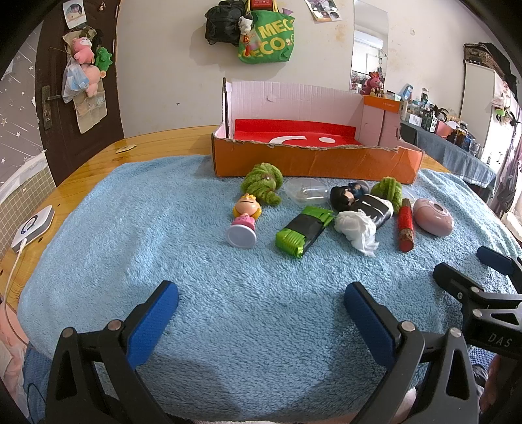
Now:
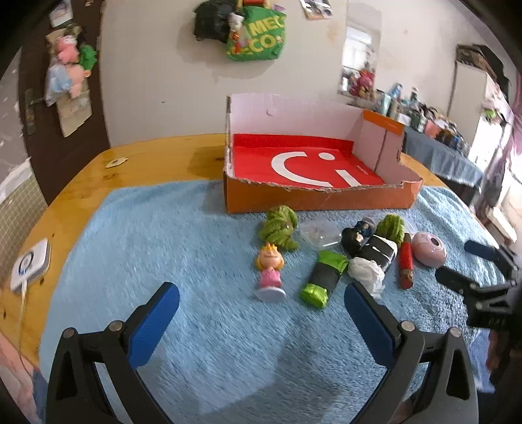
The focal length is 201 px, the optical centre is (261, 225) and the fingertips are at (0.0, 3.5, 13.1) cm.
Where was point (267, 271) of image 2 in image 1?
[241, 216]
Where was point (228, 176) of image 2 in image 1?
[215, 137]
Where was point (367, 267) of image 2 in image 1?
[354, 216]
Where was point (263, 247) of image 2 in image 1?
[242, 197]
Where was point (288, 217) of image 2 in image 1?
[271, 172]
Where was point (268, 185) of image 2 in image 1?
[251, 142]
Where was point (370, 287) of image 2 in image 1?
[359, 239]
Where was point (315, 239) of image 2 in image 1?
[299, 194]
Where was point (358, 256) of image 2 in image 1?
[346, 210]
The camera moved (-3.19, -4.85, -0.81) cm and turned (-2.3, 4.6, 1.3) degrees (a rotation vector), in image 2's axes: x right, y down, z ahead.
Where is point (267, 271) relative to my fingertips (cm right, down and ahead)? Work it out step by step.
Same point in image 1: (241, 216)
Lens distortion: small
With the camera's turn undone = (241, 216) rotated by (2.3, -4.6, -1.3) degrees = (224, 208)
Shift in y = 208 - 271 = -63 px
Pixels from centre = 208 - 225 = -17 px
Depth = (focal length * move down - pixels from centre * move ahead) / shift = (201 * (-4.85) - (-17) * (-0.81)) / (-63) = (-974.85 - 13.77) / (-63) = -988.62 / (-63) = 15.7 cm
Right of the camera = (x - centre x) * depth / focal length = (267 - 261) * 15.7 / 201 = 0.5 cm
Down from the camera = (y - centre y) * depth / focal length = (271 - 225) * 15.7 / 201 = 3.6 cm
Offset = (right, down, depth) - fingertips = (0.5, 3.6, 15.7) - (0.0, 3.5, 13.1) = (0.5, 0.1, 2.6) cm
Would the fingertips close on that exact spot? no
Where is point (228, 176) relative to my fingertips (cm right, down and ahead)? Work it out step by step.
Same point in image 1: (215, 137)
Lens distortion: too large to triangulate
Depth: about 18.5 cm
Right of the camera: about -3.1 cm
Down from the camera: about -4.7 cm
Offset = (right, down, depth) - fingertips = (-3.1, -4.7, 18.5) - (0.0, 3.5, 13.1) = (-3.1, -8.2, 5.4) cm
Would the fingertips close on that exact spot? no
